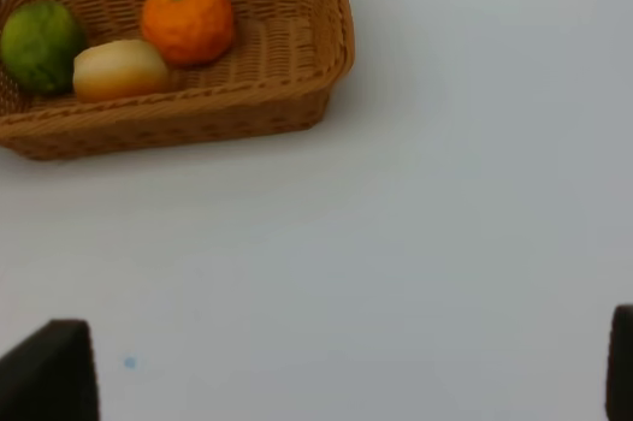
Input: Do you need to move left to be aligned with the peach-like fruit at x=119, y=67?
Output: Yes.
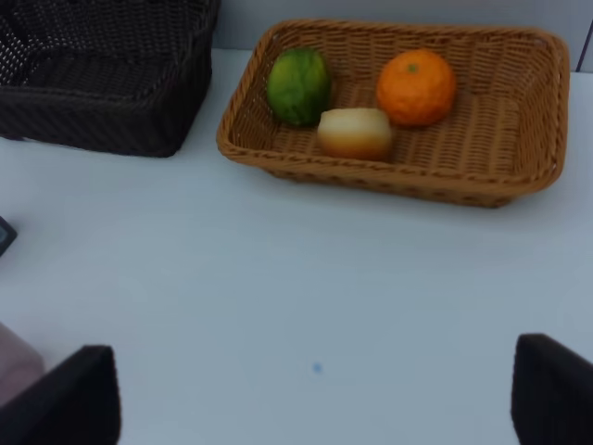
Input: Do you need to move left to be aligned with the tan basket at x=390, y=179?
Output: No.
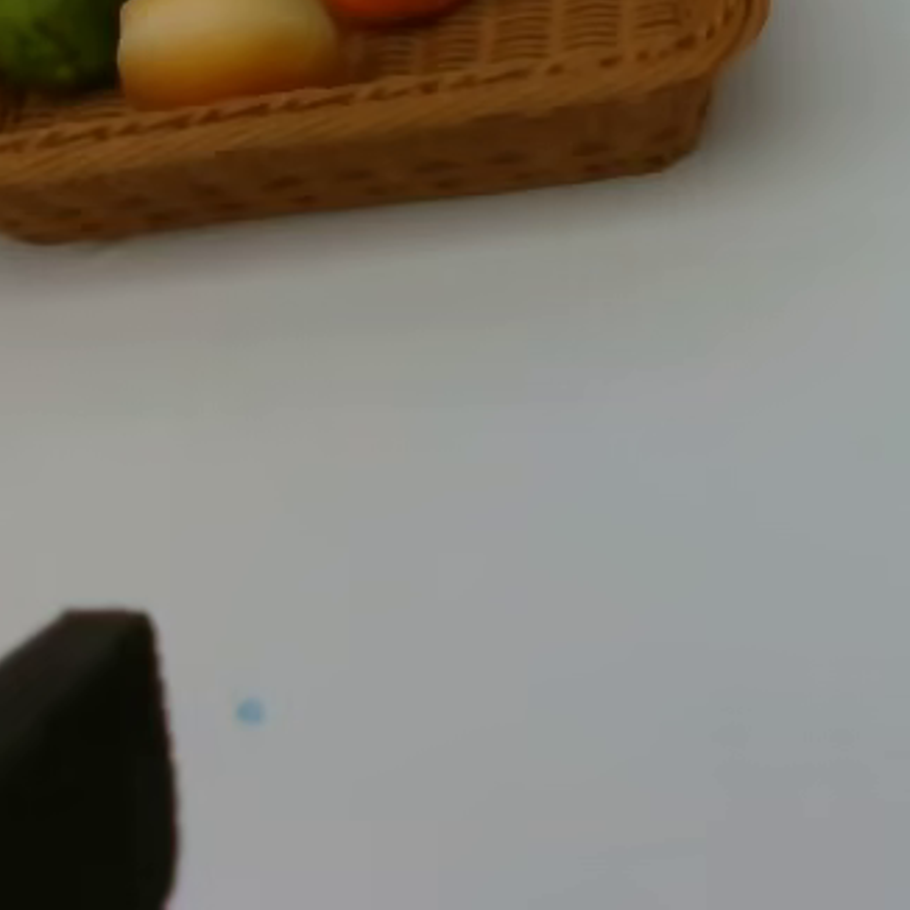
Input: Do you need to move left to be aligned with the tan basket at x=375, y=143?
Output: Yes.
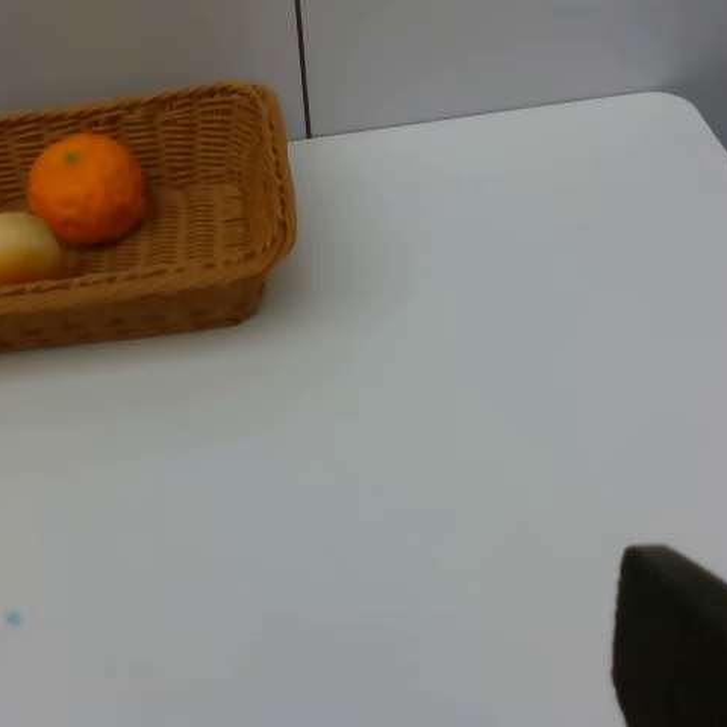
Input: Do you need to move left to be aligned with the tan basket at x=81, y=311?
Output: Yes.
